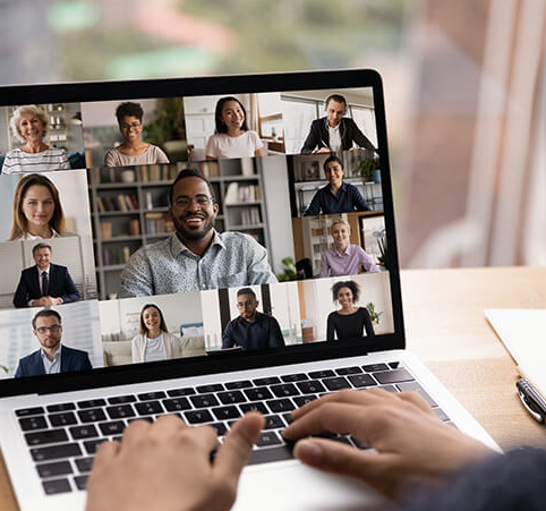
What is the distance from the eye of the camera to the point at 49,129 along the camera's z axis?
26.3 inches

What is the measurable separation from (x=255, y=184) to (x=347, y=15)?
1.68 m

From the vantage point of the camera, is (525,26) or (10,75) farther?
(525,26)

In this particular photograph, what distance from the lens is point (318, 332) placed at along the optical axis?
724mm

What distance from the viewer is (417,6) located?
7.45ft

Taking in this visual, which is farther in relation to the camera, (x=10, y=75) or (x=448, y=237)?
(x=448, y=237)

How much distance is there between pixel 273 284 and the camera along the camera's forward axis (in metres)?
0.71

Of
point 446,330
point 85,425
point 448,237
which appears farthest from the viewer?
point 448,237

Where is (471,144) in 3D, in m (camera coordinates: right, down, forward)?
(0.68, -0.38, 2.51)

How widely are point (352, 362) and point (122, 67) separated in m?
1.48

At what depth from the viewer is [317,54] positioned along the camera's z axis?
2.16 metres

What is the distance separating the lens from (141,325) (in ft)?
2.22

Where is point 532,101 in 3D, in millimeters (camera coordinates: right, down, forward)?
(841, -499, 2367)

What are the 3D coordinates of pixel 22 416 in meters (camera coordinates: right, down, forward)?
(-0.21, 0.14, 0.61)

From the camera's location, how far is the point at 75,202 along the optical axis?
2.18 ft

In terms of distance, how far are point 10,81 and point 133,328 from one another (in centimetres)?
95

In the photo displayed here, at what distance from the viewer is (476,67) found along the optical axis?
2.39 metres

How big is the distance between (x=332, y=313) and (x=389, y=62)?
1761mm

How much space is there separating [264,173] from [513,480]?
50cm

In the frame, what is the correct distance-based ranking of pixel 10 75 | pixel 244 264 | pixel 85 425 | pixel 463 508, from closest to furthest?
pixel 463 508 → pixel 85 425 → pixel 244 264 → pixel 10 75

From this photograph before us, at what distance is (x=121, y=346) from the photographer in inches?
26.5

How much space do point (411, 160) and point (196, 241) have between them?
6.41ft
